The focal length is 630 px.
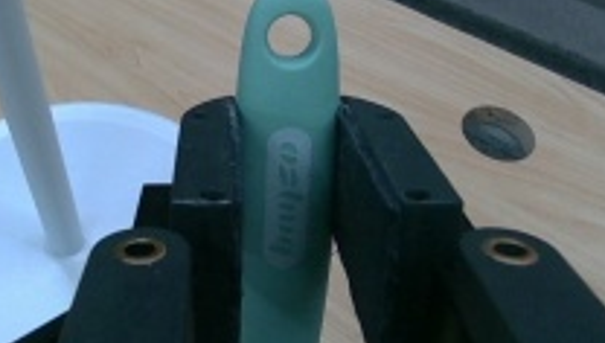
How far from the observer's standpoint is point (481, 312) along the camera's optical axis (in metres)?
0.07

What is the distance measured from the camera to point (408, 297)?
8.1 cm

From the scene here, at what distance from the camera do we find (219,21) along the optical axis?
1.584 feet

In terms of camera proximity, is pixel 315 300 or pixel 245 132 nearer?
pixel 245 132

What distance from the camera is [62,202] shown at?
11.89 inches

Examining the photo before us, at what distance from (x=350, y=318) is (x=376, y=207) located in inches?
11.04

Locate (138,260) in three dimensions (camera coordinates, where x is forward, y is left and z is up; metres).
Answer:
(0.068, 0.018, -0.009)

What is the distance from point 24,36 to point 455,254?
194 millimetres

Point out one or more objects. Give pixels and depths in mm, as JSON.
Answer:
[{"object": "handle", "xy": [286, 199], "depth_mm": 108}]

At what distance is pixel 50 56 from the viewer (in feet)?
1.43

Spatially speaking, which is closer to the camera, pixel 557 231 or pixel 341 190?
pixel 341 190

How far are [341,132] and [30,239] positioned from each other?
28.8cm

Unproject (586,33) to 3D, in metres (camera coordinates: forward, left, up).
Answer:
(1.506, -0.647, 0.322)

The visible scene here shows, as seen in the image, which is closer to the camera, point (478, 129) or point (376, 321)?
point (376, 321)

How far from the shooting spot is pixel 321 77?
99 millimetres

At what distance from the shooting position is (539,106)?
1.547 ft

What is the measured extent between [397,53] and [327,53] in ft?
1.31

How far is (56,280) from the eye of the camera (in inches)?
12.93
